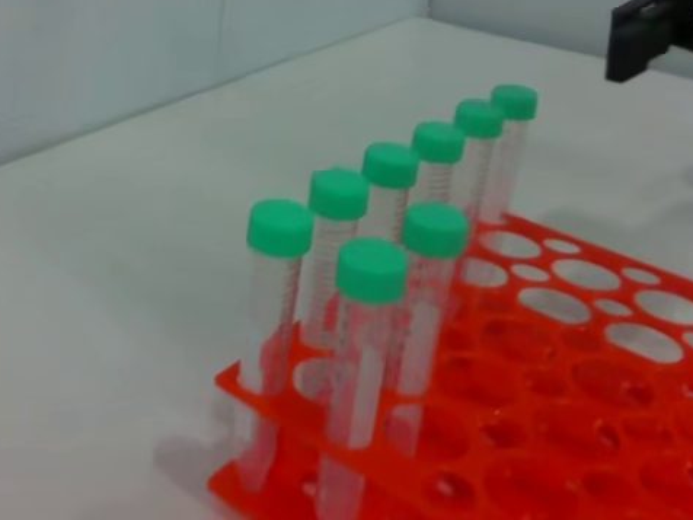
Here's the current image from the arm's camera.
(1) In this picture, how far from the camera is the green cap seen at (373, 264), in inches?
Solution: 10.1
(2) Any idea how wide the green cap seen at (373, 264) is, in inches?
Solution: 0.8
